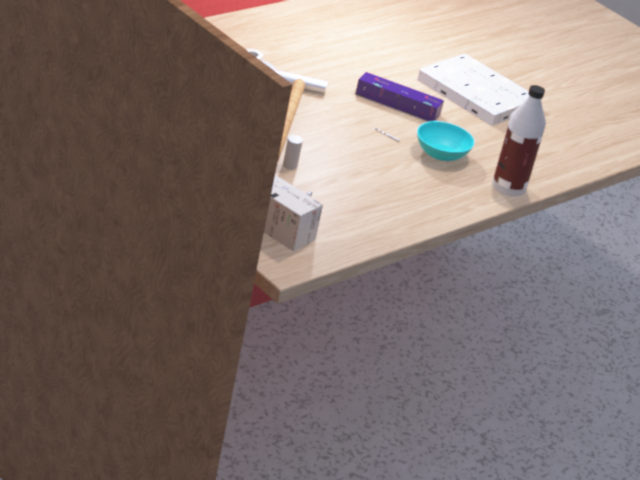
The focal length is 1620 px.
Prompt: From where this photo was taken, how far away is the box at x=399, y=97? No need to be exact. Say it as you would aloud.
Response: eleven feet

Prompt: Is the spot at x=139, y=273 nearer to the camera than the spot at x=306, y=79, or the other way round?
Response: the spot at x=139, y=273

Prompt: So is the cylinder at x=292, y=152 further from the camera than 19 feet, would you say? (Y/N)
Response: N

Prompt: Could you estimate how far the spot at x=388, y=94 is from the camera? No need to be exact. Say it as you would aloud.
Response: eleven feet

Prompt: Please identify which of the spot at x=608, y=366 and the spot at x=610, y=124 is nearest the camera.
Response: the spot at x=610, y=124

